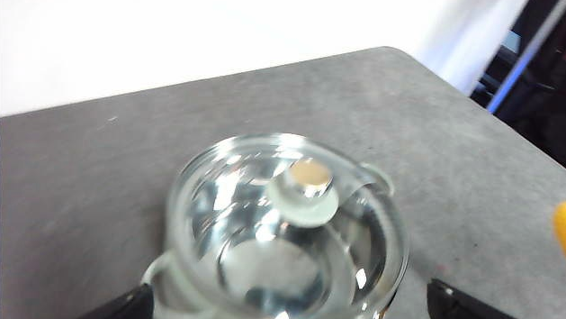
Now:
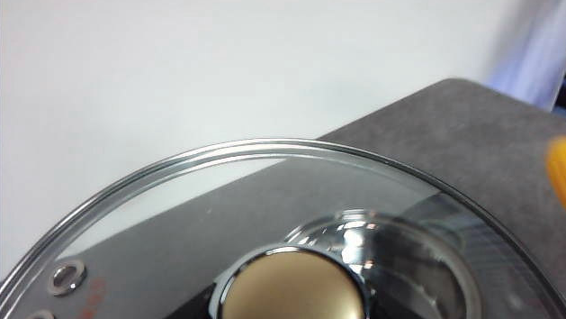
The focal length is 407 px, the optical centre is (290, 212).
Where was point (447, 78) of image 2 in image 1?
[385, 46]
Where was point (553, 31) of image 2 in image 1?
[482, 30]
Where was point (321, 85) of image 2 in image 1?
[265, 10]
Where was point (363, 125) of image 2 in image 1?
[299, 69]
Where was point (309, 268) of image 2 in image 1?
moved
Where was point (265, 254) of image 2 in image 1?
moved
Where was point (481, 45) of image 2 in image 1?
[421, 22]
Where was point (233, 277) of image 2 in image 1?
moved
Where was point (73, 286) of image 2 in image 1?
out of view
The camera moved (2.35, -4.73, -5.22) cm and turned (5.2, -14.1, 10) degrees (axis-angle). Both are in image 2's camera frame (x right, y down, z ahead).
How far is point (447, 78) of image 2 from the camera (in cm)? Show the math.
Same point in image 1: (385, 46)
Lens distortion: small
With the camera's turn undone = (385, 46) rotated by (-5.2, 14.1, -10) degrees = (463, 53)
Parallax in y = 53 - 78 = -25 px
Pixels from centre = 53 - 212 = -159 px
Depth = (focal length * move down - pixels from centre * move ahead) / parallax = (407 * (-4.73) - (-159) * (-5.22)) / (-25) = (-1925.11 - 829.98) / (-25) = -2755.09 / (-25) = 110.2 cm
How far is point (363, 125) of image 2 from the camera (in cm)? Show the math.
Same point in image 1: (299, 69)
Lens distortion: small
With the camera's turn undone = (299, 69) rotated by (-5.2, 14.1, -10) degrees = (377, 98)
Parallax in y = 98 - 125 = -27 px
Pixels from centre = 98 - 212 = -114 px
Depth = (focal length * move down - pixels from centre * move ahead) / parallax = (407 * (-4.73) - (-114) * (-5.22)) / (-27) = (-1925.11 - 595.08) / (-27) = -2520.19 / (-27) = 93.3 cm
